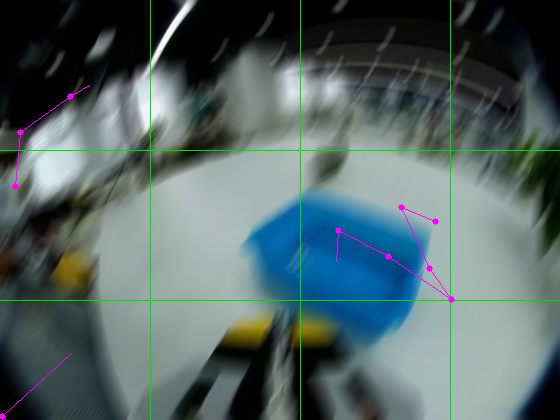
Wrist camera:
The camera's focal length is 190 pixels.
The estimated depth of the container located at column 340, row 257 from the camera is 23 centimetres.
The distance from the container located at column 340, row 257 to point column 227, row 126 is 224 centimetres.
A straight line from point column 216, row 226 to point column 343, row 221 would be 20 centimetres long.
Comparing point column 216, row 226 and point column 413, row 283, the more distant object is point column 216, row 226.
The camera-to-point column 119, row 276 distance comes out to 22 centimetres.
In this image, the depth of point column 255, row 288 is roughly 20 centimetres.
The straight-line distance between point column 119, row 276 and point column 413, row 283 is 39 centimetres.
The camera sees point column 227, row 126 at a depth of 208 centimetres.
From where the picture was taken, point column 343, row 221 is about 24 centimetres away.
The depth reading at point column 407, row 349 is 11 centimetres.
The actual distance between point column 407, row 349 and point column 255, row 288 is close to 18 centimetres.
